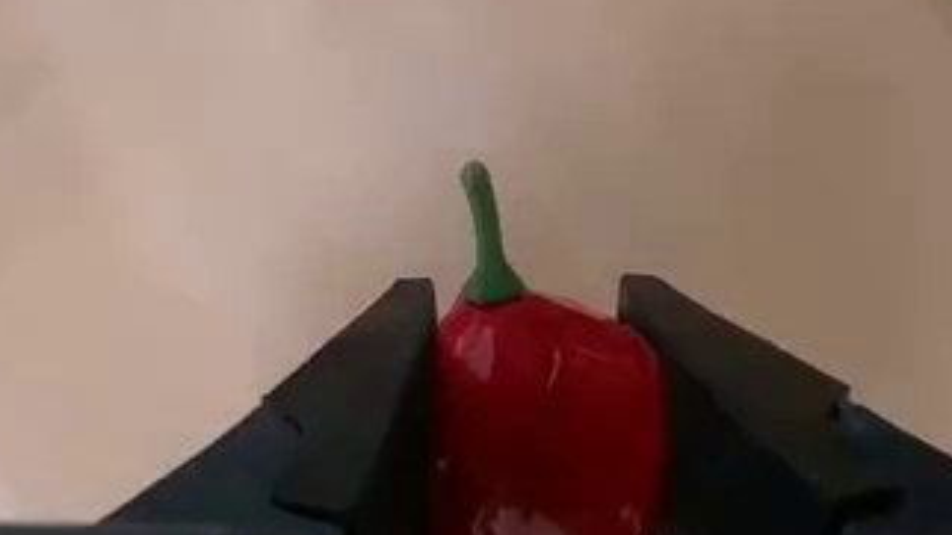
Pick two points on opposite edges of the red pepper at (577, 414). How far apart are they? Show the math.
Physical span: about 2.0 cm
Endpoints: (436, 408), (664, 418)
Span in the image = sqrt((664 - 436)^2 + (418 - 408)^2) = 228 px
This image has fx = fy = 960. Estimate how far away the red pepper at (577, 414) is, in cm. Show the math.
Distance = focal length * physical span / span in the image = 960 * 2.0 / 228 = 8.4 cm
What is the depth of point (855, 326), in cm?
15.3
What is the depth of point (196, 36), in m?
0.16
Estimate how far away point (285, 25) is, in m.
0.16
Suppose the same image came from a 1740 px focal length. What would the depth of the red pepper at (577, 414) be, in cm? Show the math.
Distance = focal length * physical span / span in the image = 1740 * 2.0 / 228 = 15.3 cm
